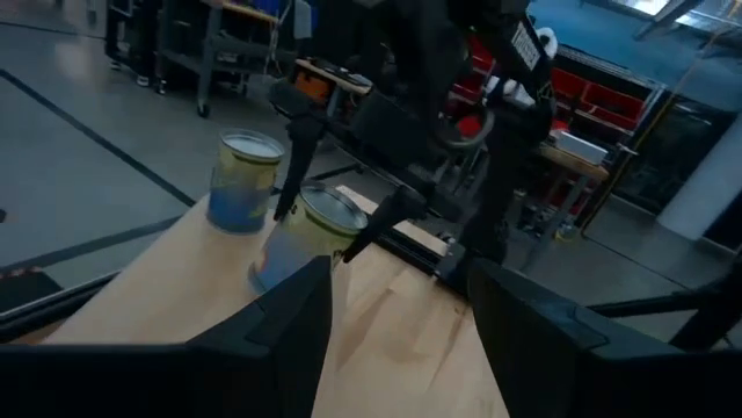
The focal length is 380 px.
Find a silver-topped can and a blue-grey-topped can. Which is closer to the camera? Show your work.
Silver-topped can: at (322, 222), depth: about 29.8 cm
Blue-grey-topped can: at (251, 152), depth: about 37.8 cm
Depths: 29.8 < 37.8
Closer to the camera: silver-topped can
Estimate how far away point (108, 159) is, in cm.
243.0
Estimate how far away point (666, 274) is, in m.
4.121
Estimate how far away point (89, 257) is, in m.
1.688
